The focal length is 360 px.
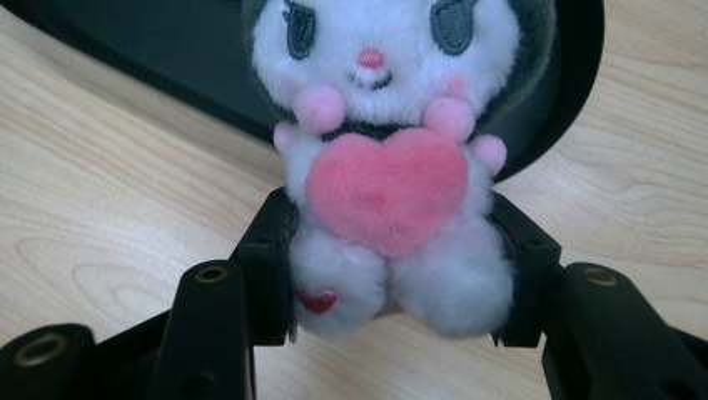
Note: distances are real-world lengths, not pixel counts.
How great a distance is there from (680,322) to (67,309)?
289 millimetres

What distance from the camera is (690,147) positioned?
17.8 cm

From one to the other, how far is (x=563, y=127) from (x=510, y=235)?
0.10 metres

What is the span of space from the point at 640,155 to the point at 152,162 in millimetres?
239

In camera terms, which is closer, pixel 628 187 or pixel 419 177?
pixel 419 177

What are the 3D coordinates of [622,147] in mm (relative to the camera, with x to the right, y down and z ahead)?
(133, -26, 178)

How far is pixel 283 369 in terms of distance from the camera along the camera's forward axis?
167mm

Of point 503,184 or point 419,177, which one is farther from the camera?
point 503,184

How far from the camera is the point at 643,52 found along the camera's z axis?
0.18 metres

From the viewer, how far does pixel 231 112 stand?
6.86 inches

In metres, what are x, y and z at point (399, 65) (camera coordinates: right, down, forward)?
(0.008, -0.023, 0.063)

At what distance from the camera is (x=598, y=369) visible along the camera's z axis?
49mm

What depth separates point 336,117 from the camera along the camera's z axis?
66 millimetres

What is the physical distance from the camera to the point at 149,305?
0.555 feet

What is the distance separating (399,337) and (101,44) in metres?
0.20

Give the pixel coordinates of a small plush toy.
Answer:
(389, 157)

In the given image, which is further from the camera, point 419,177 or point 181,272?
point 181,272

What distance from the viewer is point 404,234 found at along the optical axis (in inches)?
2.42
